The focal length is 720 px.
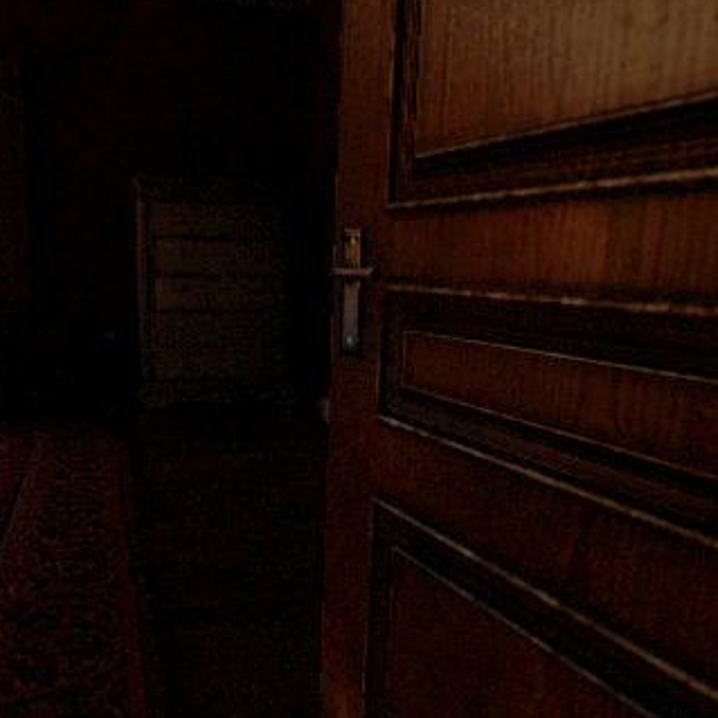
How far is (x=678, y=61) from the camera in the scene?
0.78 meters

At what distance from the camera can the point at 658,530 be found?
2.61 feet

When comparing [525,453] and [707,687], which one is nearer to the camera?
[707,687]

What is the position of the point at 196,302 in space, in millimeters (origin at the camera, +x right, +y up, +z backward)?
(-1126, 368, -4925)

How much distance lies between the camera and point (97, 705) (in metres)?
1.70

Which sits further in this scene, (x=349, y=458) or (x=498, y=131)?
(x=349, y=458)

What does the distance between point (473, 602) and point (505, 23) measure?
0.81 metres

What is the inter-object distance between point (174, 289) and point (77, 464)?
1.51m

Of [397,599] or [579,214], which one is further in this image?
[397,599]

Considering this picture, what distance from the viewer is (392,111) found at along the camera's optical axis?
123 cm

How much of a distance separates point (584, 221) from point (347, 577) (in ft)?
2.81

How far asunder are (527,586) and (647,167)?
0.54 meters

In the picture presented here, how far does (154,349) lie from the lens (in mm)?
4882

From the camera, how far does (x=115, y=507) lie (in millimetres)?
3137

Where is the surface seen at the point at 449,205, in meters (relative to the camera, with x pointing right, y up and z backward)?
(0.13, 0.22, -1.10)

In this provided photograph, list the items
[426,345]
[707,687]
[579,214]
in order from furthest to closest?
[426,345], [579,214], [707,687]

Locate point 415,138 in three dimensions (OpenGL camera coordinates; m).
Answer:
(0.08, 0.34, -1.18)

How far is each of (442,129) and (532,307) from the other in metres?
0.33

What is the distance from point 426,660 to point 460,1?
3.33ft

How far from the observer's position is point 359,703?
141 cm

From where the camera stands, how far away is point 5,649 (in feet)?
6.32

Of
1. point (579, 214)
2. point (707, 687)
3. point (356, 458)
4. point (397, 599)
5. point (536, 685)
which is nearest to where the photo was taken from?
point (707, 687)

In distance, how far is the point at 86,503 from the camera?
320 centimetres
